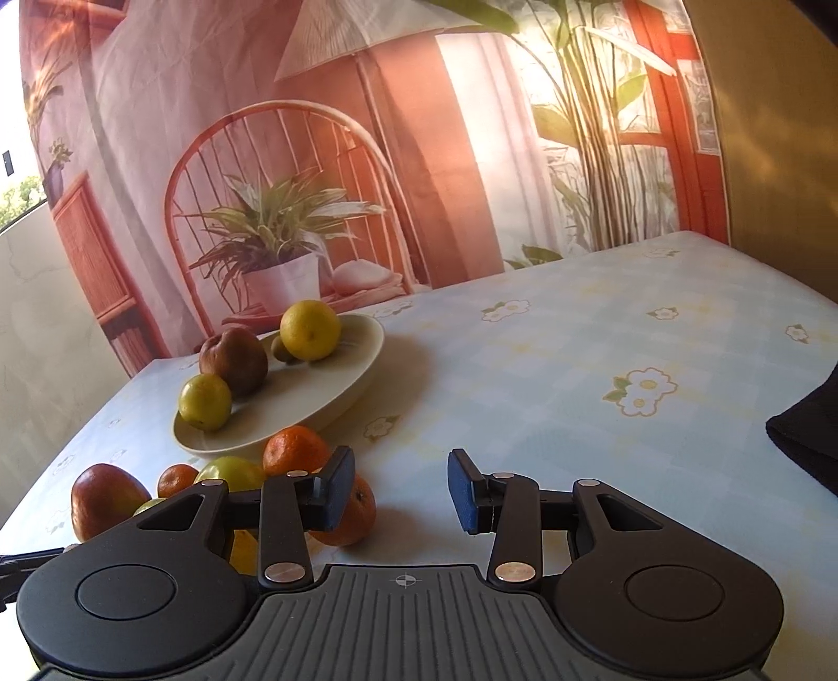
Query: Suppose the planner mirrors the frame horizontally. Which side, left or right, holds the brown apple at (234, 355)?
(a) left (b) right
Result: b
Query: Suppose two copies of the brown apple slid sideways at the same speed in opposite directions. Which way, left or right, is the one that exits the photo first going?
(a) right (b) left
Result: b
